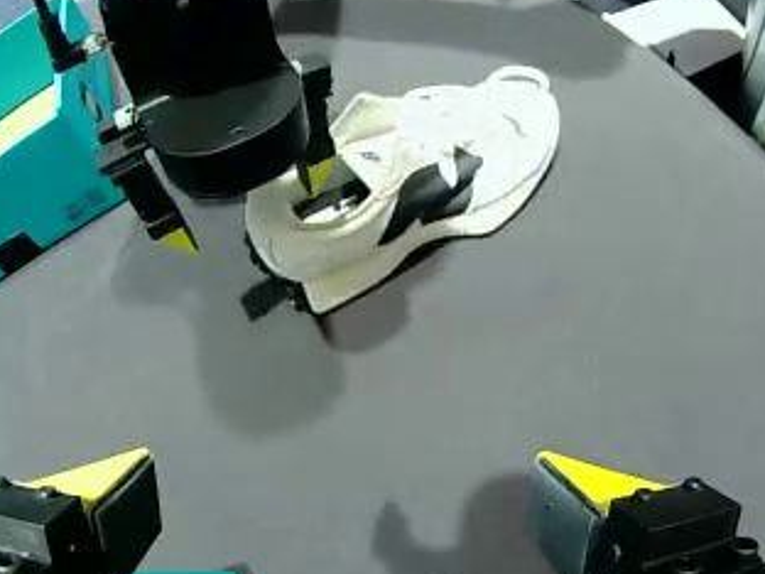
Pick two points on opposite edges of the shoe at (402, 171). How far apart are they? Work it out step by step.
Actual size ≈ 12.6 cm
Opposite edges: (366, 95), (435, 238)
Size in the image = √((435 - 366)² + (238 - 95)²) = 159 px
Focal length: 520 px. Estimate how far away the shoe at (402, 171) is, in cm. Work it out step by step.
Distance from the camera = focal length × actual size / size in the image = 520 × 12.6 / 159 = 41.2 cm
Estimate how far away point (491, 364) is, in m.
0.373
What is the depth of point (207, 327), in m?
0.429
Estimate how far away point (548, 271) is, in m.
0.401
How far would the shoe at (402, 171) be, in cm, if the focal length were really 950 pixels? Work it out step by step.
Distance from the camera = focal length × actual size / size in the image = 950 × 12.6 / 159 = 75.3 cm
